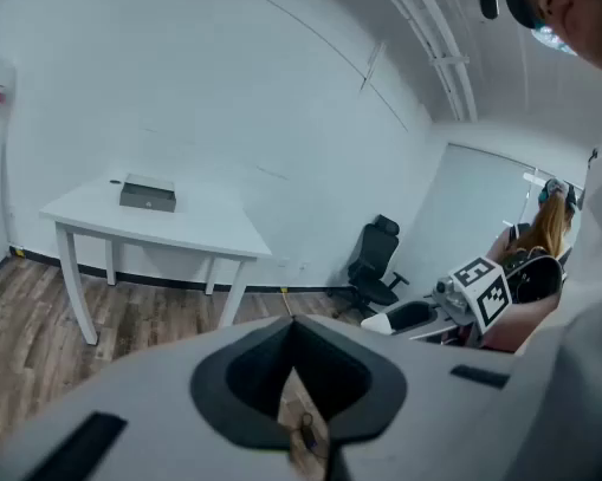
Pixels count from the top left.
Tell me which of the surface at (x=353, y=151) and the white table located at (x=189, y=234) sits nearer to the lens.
the white table located at (x=189, y=234)
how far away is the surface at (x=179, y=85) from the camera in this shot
0.64 m
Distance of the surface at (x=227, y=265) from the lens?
1.33 m
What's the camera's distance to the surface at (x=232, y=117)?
0.88 m
